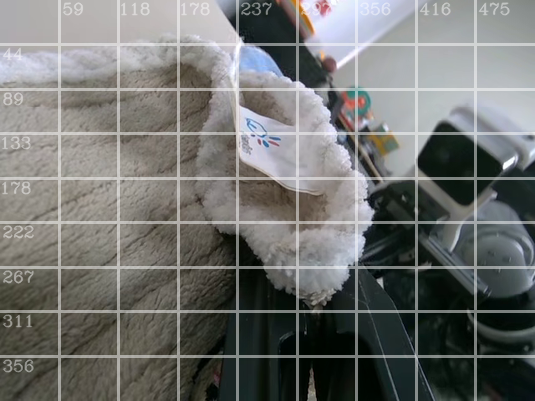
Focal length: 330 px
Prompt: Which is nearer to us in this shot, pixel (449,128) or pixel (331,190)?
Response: pixel (331,190)

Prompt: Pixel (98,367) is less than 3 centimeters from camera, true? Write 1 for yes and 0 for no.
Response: 0

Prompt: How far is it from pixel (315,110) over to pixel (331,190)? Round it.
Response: 3 centimeters

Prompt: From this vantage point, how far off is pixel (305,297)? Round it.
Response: 6 centimeters

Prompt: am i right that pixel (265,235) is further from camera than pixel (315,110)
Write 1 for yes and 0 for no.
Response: 0

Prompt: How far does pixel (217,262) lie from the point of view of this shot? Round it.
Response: 8 centimeters

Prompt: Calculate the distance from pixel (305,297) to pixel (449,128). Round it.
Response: 15 centimeters

